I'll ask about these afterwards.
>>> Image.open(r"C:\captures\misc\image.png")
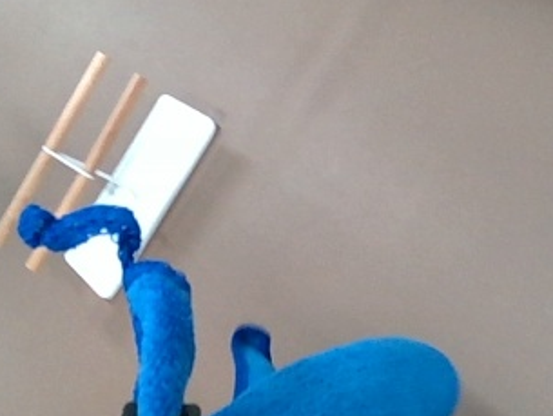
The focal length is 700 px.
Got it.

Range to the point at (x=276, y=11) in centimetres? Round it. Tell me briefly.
That's 82 cm.
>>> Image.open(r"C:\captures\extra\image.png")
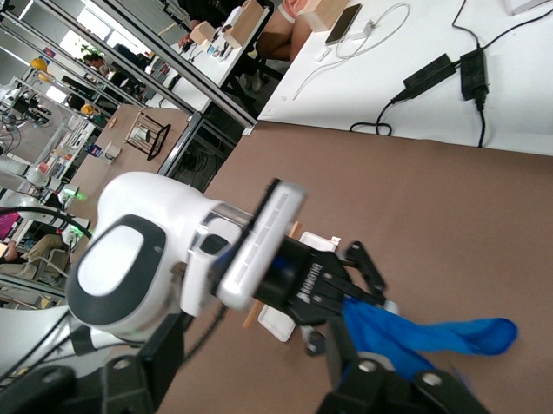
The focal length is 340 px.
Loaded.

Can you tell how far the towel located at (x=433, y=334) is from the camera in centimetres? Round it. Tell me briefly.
Close to 33 cm.
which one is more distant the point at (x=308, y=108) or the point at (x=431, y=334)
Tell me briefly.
The point at (x=308, y=108) is the farther one.
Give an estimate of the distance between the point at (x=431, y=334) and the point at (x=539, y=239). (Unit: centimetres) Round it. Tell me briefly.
It comes to 30 cm.
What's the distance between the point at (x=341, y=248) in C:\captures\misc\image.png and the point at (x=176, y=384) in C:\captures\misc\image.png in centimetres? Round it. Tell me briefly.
Approximately 53 cm.
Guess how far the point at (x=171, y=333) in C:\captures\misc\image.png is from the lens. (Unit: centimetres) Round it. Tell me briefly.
Around 14 cm.
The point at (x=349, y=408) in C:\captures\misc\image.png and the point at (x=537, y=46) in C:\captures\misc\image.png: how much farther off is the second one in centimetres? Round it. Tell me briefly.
by 44 cm
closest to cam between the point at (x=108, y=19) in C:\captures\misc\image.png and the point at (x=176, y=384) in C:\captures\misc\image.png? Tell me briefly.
It looks like the point at (x=176, y=384) in C:\captures\misc\image.png is nearer.
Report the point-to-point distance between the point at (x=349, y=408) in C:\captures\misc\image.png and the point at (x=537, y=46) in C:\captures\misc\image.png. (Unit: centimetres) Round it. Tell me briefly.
About 52 cm.
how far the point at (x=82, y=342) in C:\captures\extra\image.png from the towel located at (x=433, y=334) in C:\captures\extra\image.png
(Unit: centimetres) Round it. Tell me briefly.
Close to 38 cm.
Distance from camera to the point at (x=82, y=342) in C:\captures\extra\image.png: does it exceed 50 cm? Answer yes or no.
No.
